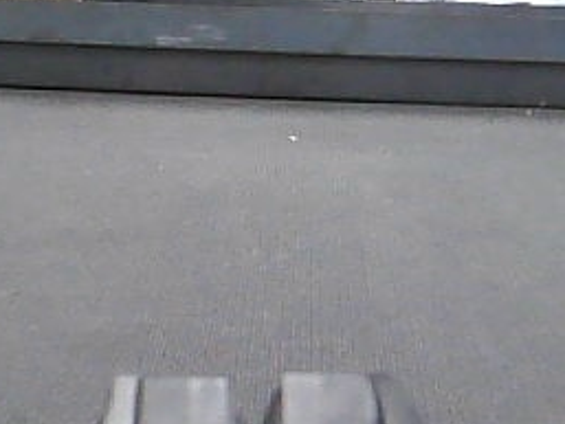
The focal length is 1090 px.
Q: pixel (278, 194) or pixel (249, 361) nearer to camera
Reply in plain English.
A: Pixel (249, 361).
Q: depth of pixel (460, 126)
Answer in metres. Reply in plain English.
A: 0.869 metres or so.
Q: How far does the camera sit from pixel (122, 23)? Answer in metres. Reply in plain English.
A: That's 0.921 metres.
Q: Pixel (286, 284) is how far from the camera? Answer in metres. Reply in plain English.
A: 0.577 metres from the camera.
